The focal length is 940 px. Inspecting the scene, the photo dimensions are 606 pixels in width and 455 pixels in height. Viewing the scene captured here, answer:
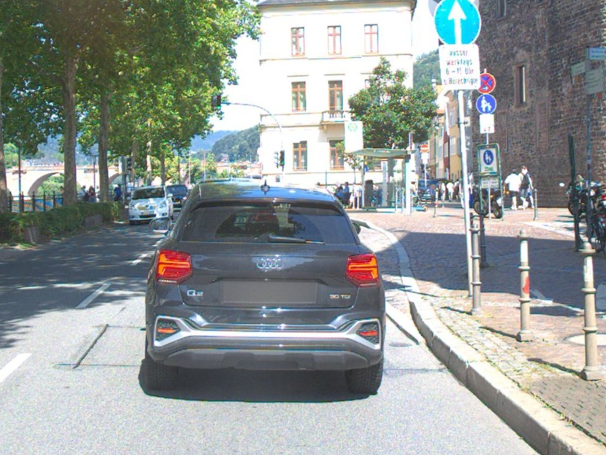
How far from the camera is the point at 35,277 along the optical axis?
1614 cm

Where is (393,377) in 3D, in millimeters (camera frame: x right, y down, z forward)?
(660, 1040, 6967)

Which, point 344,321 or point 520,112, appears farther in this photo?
point 520,112

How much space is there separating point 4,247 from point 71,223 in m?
8.28

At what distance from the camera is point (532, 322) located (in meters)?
9.01

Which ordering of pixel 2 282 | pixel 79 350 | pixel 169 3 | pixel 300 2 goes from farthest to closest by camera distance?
pixel 300 2, pixel 169 3, pixel 2 282, pixel 79 350

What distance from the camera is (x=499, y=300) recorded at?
10600 mm

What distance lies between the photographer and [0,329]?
1013cm

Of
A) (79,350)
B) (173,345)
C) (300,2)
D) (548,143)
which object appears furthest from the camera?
(300,2)

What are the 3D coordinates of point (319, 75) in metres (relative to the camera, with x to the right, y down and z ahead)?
(1.22, -10.59, 68.66)

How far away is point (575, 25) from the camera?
43251mm

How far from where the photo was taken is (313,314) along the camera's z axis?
6401 mm

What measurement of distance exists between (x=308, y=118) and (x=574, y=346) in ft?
202

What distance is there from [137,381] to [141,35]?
3615cm

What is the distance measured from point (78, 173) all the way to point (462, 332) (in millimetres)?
32158

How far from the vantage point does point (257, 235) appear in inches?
267

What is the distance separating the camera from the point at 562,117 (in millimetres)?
44851

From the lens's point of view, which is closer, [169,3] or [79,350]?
[79,350]

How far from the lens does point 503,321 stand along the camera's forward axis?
9097 mm

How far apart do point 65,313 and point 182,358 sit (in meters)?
5.06

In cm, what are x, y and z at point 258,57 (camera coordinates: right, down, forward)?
(-329, -1198, 6923)

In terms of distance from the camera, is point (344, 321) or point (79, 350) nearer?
point (344, 321)

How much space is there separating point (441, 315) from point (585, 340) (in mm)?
1948
